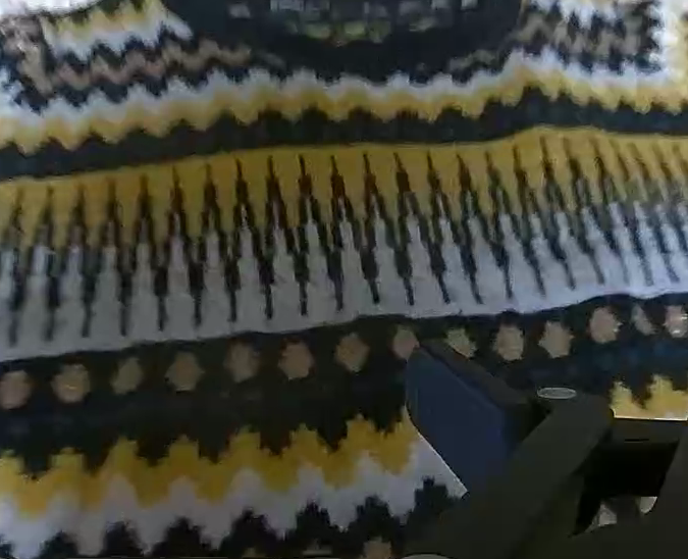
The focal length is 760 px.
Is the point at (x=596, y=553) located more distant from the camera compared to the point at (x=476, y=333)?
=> no
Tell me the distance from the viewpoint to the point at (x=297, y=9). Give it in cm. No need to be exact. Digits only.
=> 34
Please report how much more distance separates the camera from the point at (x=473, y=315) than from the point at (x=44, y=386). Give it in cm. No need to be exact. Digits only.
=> 4
